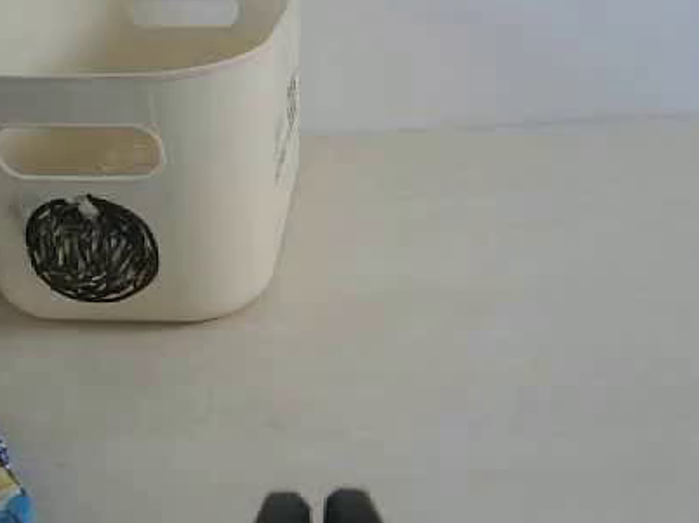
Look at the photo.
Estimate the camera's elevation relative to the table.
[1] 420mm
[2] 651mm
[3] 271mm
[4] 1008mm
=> [3] 271mm
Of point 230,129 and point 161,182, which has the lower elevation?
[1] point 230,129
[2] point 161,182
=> [2] point 161,182
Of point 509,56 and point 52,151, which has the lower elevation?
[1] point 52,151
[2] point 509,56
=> [2] point 509,56
